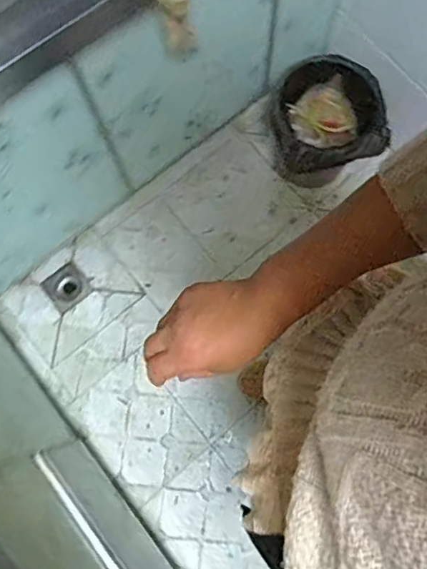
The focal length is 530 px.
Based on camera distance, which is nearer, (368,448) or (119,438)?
(368,448)

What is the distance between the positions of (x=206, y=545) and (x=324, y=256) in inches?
41.78

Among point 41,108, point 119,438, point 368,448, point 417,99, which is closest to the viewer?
point 368,448

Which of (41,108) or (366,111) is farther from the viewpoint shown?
(366,111)

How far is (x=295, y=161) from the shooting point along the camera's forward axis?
128.1cm

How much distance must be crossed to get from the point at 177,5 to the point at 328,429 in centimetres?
66.4

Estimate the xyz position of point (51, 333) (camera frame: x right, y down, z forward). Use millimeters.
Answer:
(-413, 122, 1389)

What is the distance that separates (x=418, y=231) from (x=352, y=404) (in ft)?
0.610

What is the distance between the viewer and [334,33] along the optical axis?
1.171 meters

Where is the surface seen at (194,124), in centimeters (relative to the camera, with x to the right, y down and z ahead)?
(-4.4, -37.7, 123.3)

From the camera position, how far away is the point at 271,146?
4.688 ft

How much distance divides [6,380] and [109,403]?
29.6cm

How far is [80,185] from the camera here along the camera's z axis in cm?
135.2

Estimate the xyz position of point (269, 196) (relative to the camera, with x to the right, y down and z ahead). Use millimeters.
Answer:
(152, -242, 1433)

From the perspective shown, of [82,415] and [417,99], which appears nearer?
[417,99]

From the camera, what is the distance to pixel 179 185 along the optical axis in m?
1.432

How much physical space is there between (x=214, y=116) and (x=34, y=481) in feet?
2.761

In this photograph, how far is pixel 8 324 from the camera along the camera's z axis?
1382 mm

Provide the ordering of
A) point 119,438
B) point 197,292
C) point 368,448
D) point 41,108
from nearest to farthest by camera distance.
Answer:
point 368,448, point 197,292, point 41,108, point 119,438

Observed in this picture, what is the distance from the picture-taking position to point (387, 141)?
1.254 meters

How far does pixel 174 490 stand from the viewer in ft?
4.312

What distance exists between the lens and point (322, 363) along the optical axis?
43.9 centimetres

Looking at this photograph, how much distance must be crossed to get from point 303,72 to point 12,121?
72.7 centimetres
